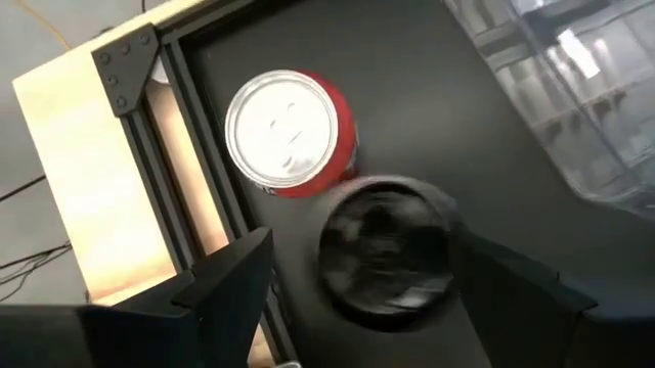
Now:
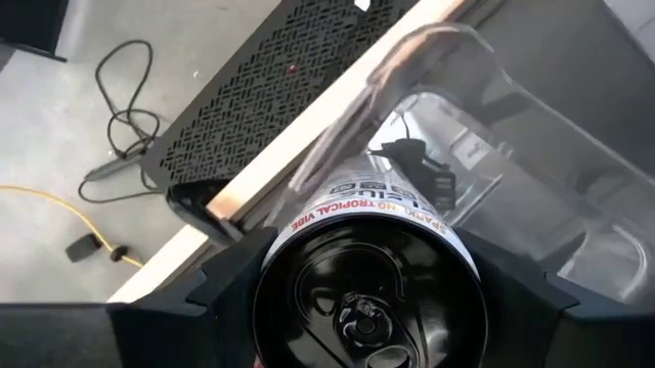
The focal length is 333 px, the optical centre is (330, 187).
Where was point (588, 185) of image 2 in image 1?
out of view
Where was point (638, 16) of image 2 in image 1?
out of view
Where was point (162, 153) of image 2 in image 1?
out of view
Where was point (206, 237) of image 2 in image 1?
out of view
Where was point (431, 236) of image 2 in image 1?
on the gripper
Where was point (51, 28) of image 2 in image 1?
out of view
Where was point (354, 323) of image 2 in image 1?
moved
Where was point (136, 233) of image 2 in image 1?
hidden
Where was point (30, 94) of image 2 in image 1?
out of view
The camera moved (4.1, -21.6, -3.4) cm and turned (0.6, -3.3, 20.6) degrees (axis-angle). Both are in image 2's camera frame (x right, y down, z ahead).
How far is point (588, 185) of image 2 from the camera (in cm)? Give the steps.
In image 1: out of view, so can't triangulate
Depth by eye: about 25.2 cm
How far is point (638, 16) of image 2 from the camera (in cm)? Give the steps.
In image 1: out of view, so can't triangulate
Depth by eye: about 23.6 cm
